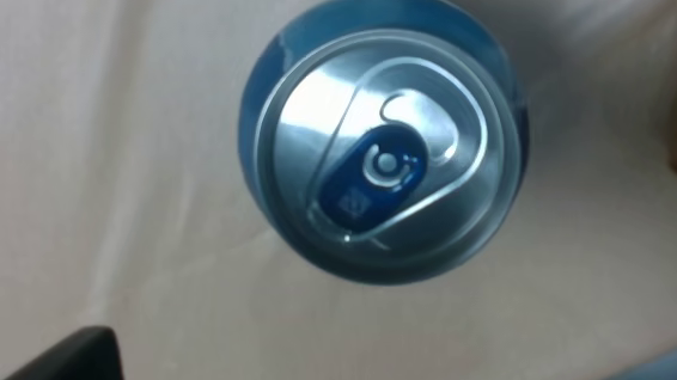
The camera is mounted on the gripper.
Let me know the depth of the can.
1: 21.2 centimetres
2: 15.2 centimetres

2

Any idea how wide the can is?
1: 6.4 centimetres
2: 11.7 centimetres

1

